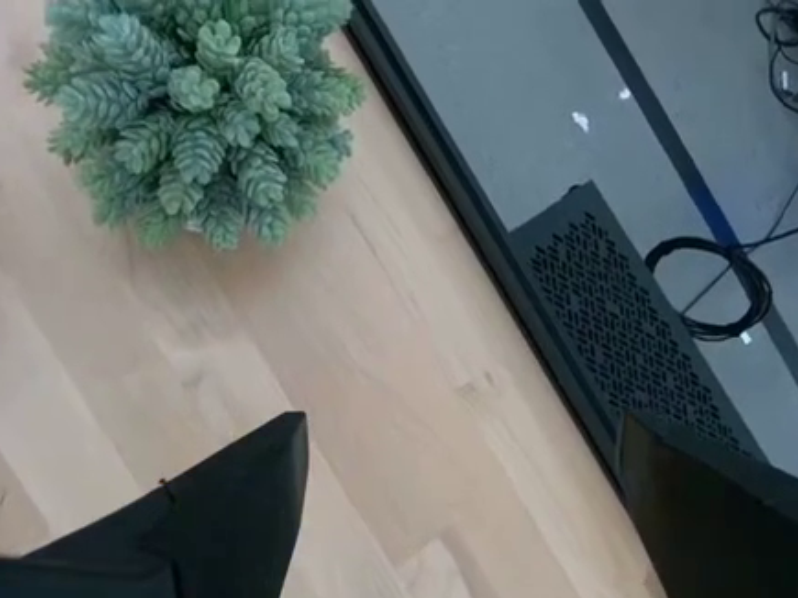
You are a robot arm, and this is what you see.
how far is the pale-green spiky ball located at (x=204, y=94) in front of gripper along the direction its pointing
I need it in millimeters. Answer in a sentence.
The along-axis distance from the fingertips to the pale-green spiky ball located at (x=204, y=94) works out to 156 mm.

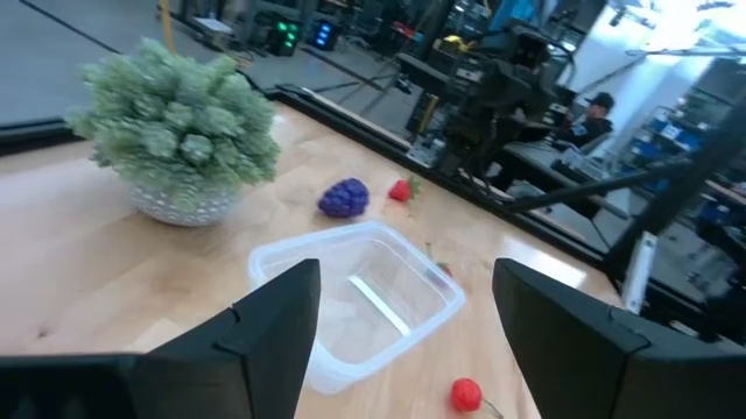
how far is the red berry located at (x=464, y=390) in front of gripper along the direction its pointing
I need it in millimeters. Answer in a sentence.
The along-axis distance from the fingertips to the red berry located at (x=464, y=390) works out to 132 mm.

